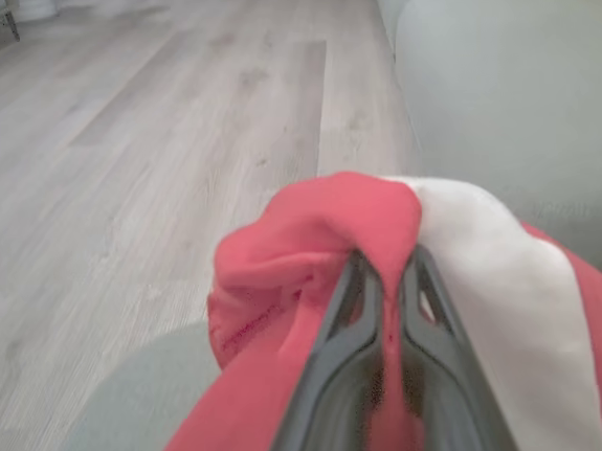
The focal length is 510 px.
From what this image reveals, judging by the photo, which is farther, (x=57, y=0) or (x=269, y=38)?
(x=57, y=0)

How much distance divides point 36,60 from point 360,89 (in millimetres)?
1485

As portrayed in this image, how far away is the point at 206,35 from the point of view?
2.466m

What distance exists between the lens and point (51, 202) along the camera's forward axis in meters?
1.342

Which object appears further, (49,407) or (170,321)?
(170,321)

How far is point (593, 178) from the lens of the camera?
0.539 meters

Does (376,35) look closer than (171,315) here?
No

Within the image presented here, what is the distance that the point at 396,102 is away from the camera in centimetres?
162.5

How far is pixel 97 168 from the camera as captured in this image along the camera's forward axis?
145.4cm

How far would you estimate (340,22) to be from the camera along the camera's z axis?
8.018 ft

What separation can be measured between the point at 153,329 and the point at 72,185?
0.620 metres

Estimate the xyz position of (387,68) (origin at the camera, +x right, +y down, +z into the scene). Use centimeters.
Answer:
(32.5, -58.8, 187.6)

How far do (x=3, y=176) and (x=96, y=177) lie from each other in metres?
0.270

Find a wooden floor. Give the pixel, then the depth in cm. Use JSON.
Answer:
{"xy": [34, 161], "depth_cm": 153.9}

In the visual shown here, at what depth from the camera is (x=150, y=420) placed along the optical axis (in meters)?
0.361

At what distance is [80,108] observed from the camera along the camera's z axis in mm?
1829

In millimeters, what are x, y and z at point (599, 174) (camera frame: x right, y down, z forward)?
(343, -59, 541)

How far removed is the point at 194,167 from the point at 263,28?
53.29 inches
